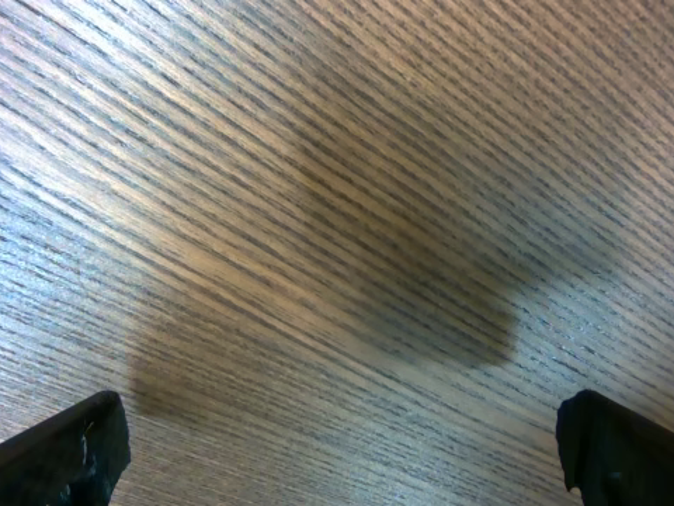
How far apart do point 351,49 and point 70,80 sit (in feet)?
0.164

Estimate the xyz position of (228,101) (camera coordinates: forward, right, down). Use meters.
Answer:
(0.084, -0.020, -0.028)

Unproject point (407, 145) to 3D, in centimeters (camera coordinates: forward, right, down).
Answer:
(8.8, 1.4, -2.1)

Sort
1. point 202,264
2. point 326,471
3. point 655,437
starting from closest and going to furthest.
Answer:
point 655,437
point 202,264
point 326,471

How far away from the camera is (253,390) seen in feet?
0.345

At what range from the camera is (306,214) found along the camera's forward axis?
9.2 cm

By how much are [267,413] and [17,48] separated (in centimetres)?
8.7

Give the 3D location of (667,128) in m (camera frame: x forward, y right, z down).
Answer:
(0.090, 0.068, -0.025)

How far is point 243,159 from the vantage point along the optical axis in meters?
0.088

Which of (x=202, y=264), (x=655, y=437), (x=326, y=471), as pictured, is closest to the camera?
(x=655, y=437)

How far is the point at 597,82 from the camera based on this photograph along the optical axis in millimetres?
87

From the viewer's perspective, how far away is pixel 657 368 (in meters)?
0.111

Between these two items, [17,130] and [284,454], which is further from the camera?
[284,454]

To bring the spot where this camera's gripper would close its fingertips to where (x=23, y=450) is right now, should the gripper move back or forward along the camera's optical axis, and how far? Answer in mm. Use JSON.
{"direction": "back", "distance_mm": 27}

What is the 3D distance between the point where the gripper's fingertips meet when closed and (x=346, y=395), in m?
0.012

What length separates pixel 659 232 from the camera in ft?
0.322

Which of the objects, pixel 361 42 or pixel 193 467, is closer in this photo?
pixel 361 42

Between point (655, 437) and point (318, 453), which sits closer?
point (655, 437)

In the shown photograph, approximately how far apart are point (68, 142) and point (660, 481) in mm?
114

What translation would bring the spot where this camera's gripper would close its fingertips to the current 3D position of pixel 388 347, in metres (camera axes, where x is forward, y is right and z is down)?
(0.009, 0.010, -0.012)

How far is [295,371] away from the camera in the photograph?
10.4 centimetres

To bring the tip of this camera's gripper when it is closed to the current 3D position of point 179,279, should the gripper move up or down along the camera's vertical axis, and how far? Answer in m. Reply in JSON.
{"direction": "up", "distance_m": 0.029}

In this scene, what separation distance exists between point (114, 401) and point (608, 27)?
12.0 cm

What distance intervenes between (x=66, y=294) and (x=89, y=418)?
2.6 centimetres

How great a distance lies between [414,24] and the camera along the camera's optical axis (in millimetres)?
81

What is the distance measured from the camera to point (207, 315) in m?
0.098

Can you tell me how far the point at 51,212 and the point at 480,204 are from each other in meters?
0.085
